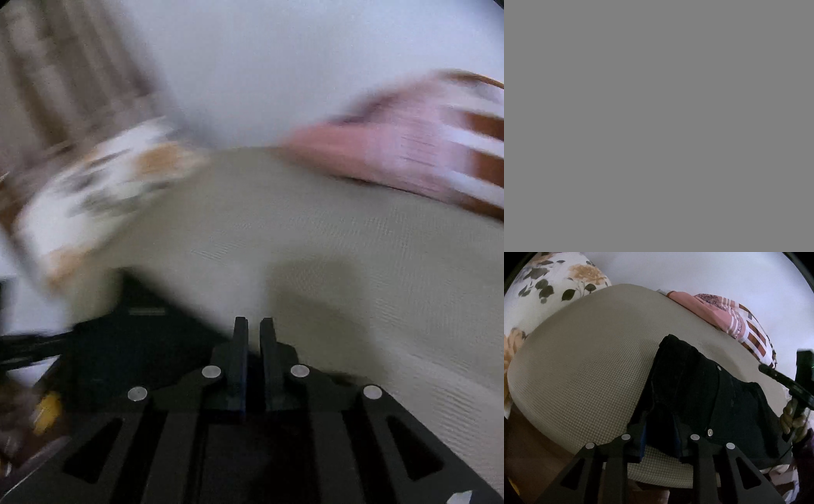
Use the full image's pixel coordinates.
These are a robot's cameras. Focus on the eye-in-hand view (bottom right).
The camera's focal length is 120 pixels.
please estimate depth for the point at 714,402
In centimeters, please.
It's about 15.7 cm away.
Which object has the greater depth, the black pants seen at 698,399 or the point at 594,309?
The point at 594,309 lies farther out.
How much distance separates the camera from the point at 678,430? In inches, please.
Roughly 3.5 in.
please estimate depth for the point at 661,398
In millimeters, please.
It's about 142 mm away.
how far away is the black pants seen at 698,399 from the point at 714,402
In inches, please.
Straight line: 1.2 in.
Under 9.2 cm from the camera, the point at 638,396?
nope
